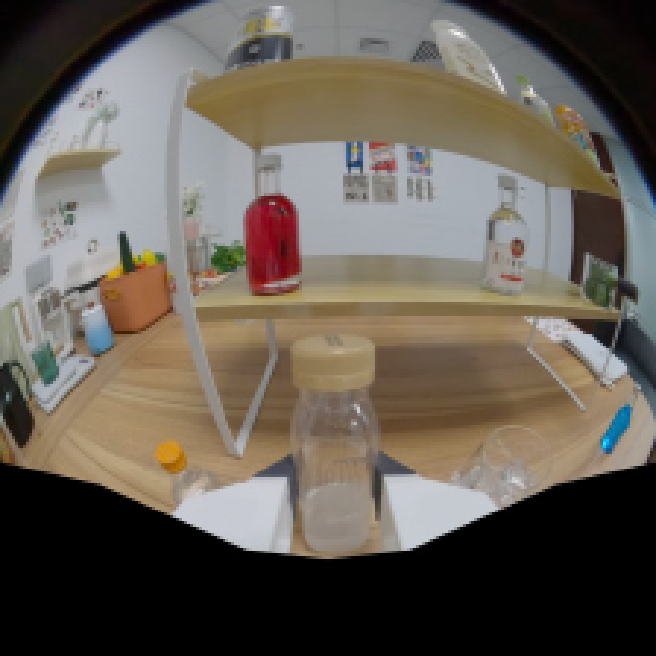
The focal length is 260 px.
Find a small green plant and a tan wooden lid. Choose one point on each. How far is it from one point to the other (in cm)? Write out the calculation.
Small green plant: pixel (224, 259), depth ≈ 124.0 cm
Tan wooden lid: pixel (323, 364), depth ≈ 8.9 cm
Gap across the image ≈ 67.0 cm
Depth gap = 124.0 − 8.9 = 115.1 cm
Straight-line distance = √(gap across the image² + depth gap²) = √(67.0² + 115.1²) = 133.2 cm
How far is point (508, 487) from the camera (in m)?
0.102
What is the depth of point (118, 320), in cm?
49.1
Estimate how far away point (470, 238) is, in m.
1.796
